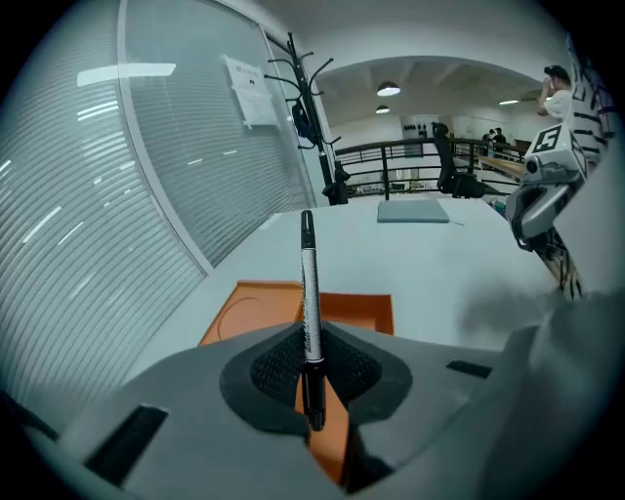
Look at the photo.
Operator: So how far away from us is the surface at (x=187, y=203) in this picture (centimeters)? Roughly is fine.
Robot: 41
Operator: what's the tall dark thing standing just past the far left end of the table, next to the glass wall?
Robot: It's a black coat rack with curved hooks.
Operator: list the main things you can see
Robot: marker, orange tray, white table, flat grey item, coat rack, office chair, railing, robot arm, people, glass partition with blinds
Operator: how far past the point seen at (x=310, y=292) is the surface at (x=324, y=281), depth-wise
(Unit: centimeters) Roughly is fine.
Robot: 22
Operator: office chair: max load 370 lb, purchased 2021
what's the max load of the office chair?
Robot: The office chair's max load is 370 lb.
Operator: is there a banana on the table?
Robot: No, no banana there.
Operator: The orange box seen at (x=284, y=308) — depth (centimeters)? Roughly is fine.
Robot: 20
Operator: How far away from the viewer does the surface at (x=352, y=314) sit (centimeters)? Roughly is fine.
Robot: 22
